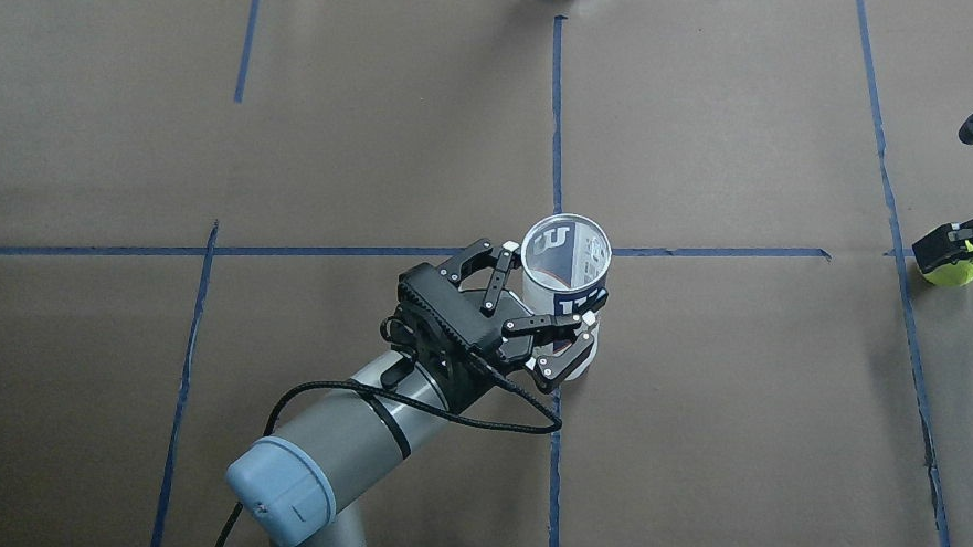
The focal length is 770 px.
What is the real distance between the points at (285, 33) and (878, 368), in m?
0.835
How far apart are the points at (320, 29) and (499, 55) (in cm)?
23.9
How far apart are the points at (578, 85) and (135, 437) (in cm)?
65.5
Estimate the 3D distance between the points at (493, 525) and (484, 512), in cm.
1.7
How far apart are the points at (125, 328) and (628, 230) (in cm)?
57.6
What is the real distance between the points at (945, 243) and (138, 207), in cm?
88.9
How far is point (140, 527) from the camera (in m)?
0.784
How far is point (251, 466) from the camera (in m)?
0.525
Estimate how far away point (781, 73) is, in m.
0.988
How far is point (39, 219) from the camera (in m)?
0.899
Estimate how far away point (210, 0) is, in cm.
102.5
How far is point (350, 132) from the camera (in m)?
0.952
